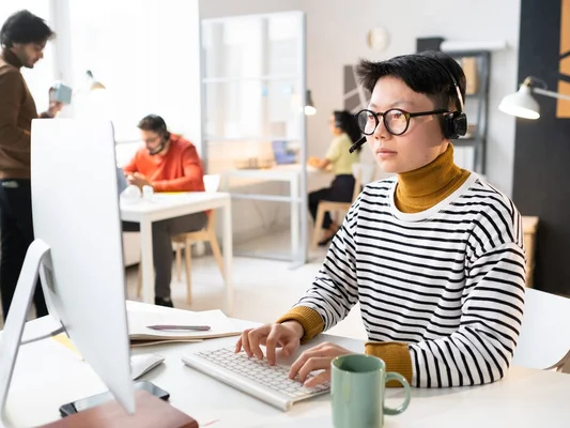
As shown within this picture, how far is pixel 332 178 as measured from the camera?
683 cm

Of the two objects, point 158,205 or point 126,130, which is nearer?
point 158,205

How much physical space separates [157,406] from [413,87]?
71 cm

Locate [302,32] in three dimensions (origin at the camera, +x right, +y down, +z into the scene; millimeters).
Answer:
(126, -1327, 4854)

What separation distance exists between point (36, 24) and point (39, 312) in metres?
1.33

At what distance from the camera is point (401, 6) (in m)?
6.17

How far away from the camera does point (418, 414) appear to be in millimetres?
968

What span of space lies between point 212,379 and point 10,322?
0.33m

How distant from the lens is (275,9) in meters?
6.29

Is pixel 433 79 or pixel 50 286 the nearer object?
pixel 50 286

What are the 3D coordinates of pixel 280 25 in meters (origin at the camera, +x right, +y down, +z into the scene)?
(-0.03, -1.50, 5.28)

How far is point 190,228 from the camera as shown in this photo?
157 inches

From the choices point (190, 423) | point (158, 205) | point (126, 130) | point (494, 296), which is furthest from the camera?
point (126, 130)

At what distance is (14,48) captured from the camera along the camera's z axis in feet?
9.83

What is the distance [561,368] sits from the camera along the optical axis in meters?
1.40

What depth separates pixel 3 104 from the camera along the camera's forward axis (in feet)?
9.56

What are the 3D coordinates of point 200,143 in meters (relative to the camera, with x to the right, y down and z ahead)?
(-0.68, -0.56, 5.36)

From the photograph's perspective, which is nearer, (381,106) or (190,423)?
(190,423)

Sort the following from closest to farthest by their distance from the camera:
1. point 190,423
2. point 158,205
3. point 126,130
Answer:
1. point 190,423
2. point 158,205
3. point 126,130

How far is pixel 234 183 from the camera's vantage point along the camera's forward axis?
17.8 ft

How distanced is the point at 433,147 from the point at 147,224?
230 centimetres

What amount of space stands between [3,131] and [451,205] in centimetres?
232

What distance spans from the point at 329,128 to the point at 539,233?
2990mm
